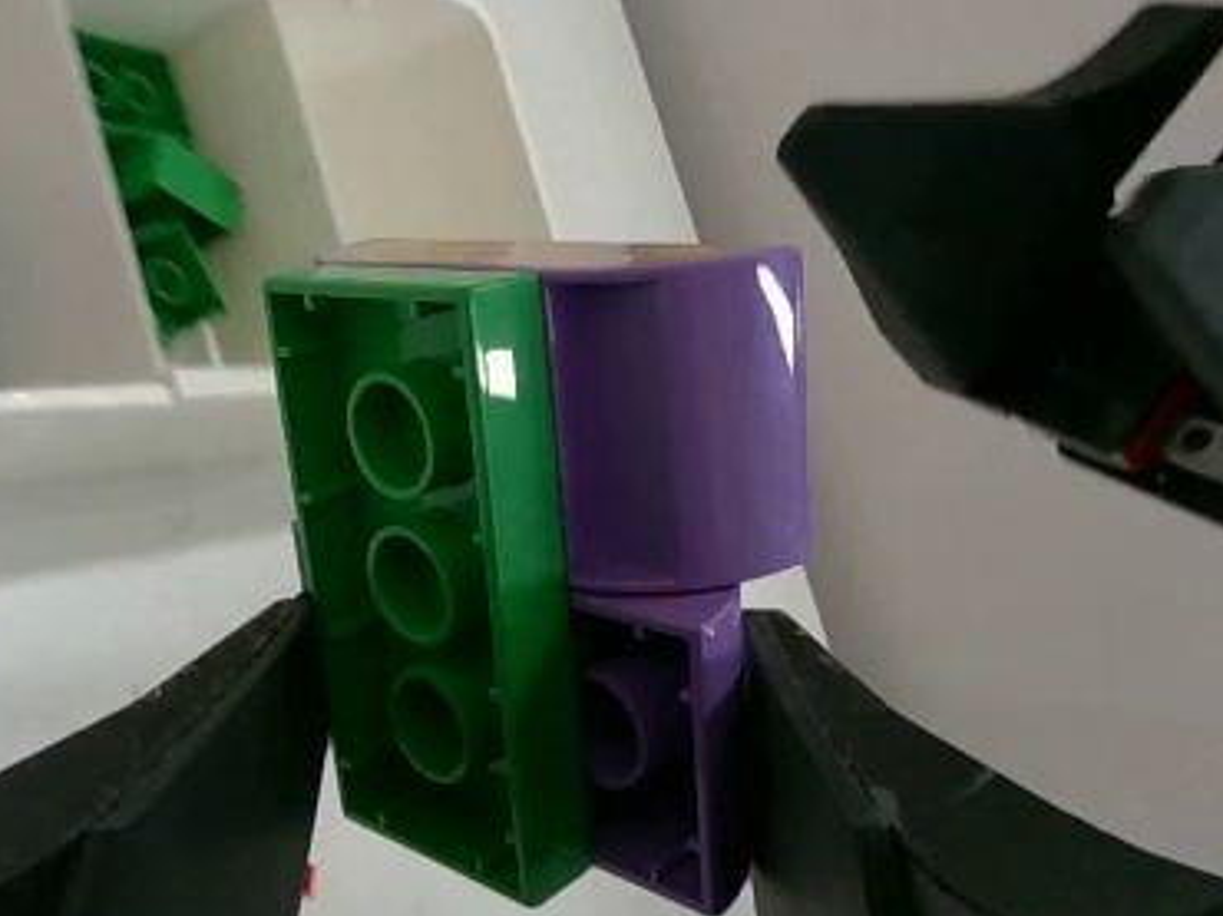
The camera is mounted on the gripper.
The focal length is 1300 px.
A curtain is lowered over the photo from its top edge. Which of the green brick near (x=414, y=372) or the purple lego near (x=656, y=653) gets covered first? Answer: the green brick
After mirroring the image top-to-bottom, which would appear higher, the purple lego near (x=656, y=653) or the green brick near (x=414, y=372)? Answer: the purple lego
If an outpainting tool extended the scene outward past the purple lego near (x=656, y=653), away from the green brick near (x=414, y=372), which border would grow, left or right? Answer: right
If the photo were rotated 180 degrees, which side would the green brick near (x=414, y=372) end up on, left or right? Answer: right
